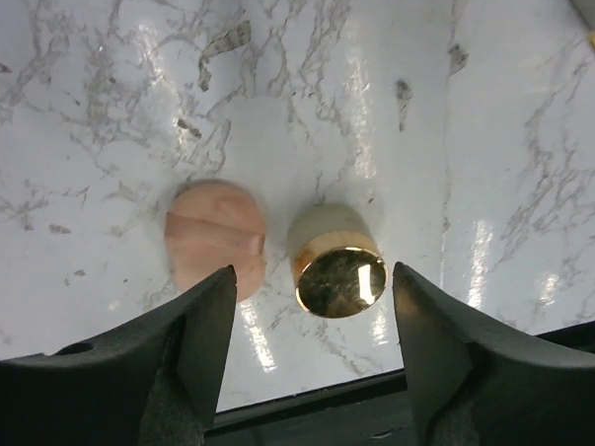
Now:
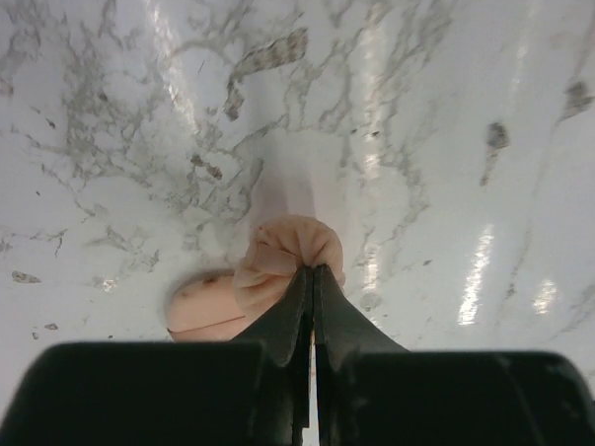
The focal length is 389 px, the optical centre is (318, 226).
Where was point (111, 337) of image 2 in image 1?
[125, 282]
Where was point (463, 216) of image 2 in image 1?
[391, 158]
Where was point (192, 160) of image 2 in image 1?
[179, 124]
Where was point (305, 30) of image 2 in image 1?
[248, 21]
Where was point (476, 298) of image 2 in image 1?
[419, 231]
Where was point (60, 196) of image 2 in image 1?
[84, 159]
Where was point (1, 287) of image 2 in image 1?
[41, 238]
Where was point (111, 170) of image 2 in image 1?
[120, 135]
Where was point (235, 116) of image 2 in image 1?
[206, 88]
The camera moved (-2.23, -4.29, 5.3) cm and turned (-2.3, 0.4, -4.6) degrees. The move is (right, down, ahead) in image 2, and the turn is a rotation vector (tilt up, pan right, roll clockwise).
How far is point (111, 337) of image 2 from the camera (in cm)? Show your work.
Same point in image 1: (125, 282)
Lens distortion: small
With the camera's turn undone = (125, 282) rotated by (2.3, -0.4, 4.6) degrees = (119, 251)
Parallax in y = 251 - 337 = -86 px
Pixels from centre = 251 - 226 = 25 px
Depth = (focal length · move down - pixels from centre · move ahead) / parallax = (389 · (-4.29) - 25 · 5.3) / (-86) = (-1668.81 - 132.5) / (-86) = -1801.31 / (-86) = 20.9 cm
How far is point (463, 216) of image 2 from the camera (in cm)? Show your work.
Same point in image 1: (391, 158)
Lens distortion: small
With the camera's turn undone = (391, 158) rotated by (2.3, -0.4, 4.6) degrees = (395, 148)
Parallax in x = 395 - 463 = -68 px
Pixels from centre = 395 - 318 = 77 px
Depth = (focal length · move right - pixels from centre · move ahead) / parallax = (389 · (-2.23) - 77 · 5.3) / (-68) = (-867.47 - 408.1) / (-68) = -1275.57 / (-68) = 18.8 cm
